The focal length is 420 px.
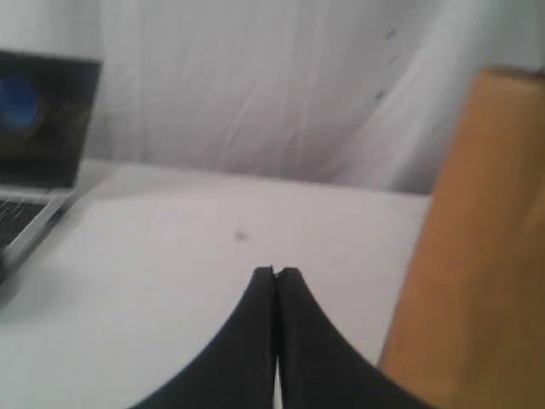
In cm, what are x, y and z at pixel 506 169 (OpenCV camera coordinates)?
(13.4, -0.9, 24.1)

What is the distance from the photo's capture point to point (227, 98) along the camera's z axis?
0.739 meters

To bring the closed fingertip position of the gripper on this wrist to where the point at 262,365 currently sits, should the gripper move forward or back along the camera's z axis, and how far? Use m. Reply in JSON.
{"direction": "back", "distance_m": 0.049}

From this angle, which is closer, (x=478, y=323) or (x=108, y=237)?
(x=478, y=323)

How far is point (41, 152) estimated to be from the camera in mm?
569

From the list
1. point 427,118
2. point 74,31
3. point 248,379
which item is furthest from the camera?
point 427,118

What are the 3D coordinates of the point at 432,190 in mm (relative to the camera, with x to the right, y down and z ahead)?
(312, 9, 817)

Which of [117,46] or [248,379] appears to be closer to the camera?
[248,379]

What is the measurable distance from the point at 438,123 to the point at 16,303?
2.263 ft

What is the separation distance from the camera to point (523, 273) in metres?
0.249

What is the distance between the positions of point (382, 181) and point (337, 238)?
0.854 ft

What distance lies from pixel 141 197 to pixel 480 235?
481 mm

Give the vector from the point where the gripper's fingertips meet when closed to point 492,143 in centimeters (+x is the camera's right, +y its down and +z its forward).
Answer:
(12.8, -5.6, 12.8)

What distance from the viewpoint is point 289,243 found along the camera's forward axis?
0.564 m

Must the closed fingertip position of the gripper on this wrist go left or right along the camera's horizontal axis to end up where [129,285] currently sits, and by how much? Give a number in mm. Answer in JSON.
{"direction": "left", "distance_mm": 151}

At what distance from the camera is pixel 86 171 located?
0.678m

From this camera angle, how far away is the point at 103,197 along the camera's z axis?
0.606m

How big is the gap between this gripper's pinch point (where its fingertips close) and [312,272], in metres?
0.401

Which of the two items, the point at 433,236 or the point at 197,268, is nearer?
the point at 433,236

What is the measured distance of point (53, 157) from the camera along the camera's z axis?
0.570 meters

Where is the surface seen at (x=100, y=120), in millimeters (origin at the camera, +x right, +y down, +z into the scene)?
(-304, -116, 752)

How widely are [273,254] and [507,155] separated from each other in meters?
0.337

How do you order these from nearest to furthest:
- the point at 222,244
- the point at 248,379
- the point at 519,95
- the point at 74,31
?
1. the point at 248,379
2. the point at 519,95
3. the point at 222,244
4. the point at 74,31

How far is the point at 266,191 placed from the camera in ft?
2.317

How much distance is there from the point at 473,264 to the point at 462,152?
0.075 metres

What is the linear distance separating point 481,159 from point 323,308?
0.843 ft

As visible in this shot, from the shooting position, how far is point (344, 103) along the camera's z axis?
29.45 inches
